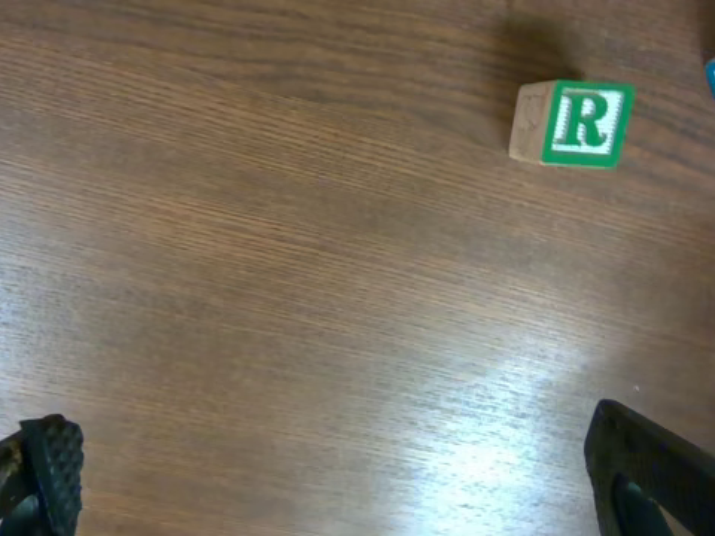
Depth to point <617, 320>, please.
9.8 inches
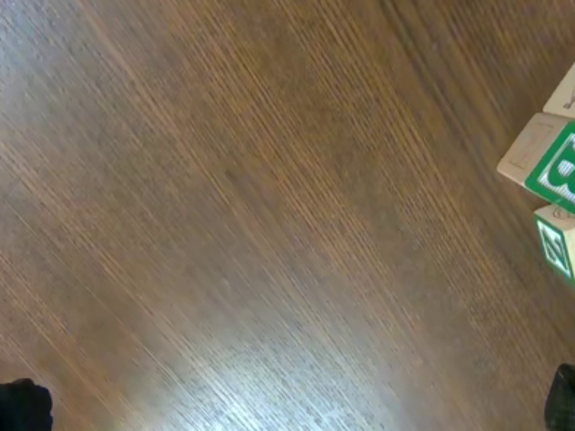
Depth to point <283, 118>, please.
8.7 inches
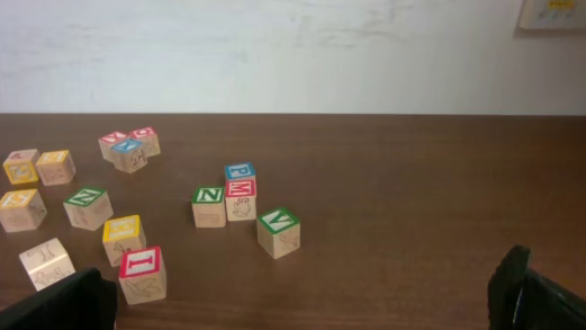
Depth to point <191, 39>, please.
22.4 inches
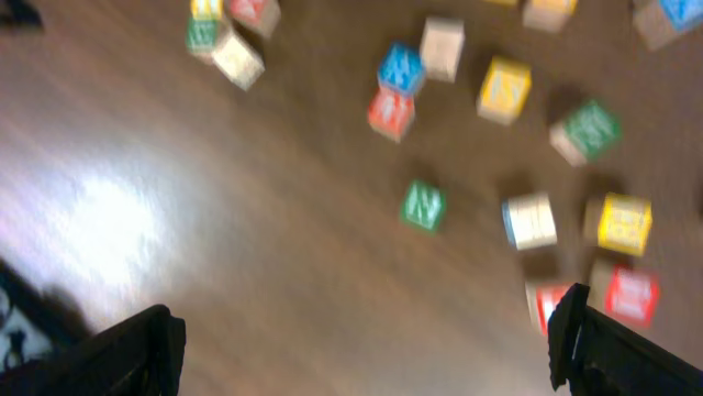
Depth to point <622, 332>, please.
2.8 inches
